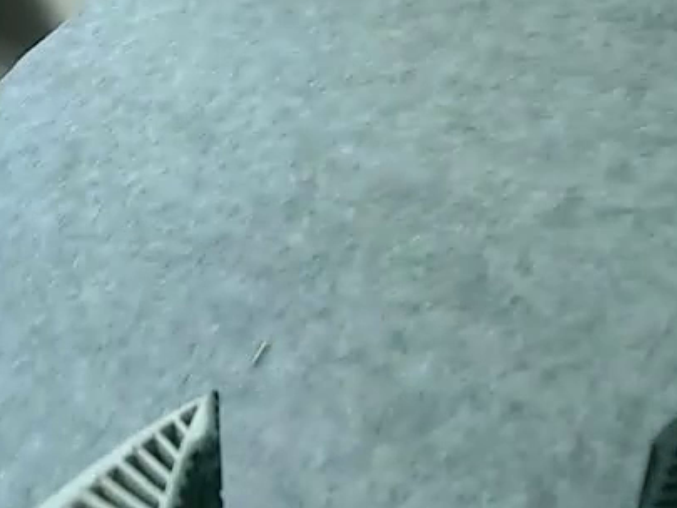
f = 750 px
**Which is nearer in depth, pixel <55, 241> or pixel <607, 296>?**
Pixel <607, 296>

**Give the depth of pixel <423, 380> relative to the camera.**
24.7 centimeters

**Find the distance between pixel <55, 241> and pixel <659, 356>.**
24.7 centimeters

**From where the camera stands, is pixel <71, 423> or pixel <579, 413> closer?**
Pixel <579, 413>

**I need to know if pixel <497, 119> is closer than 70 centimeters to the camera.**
Yes

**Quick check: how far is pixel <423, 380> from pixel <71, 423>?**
13.1 centimeters

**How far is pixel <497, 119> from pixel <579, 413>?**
12.7 centimeters

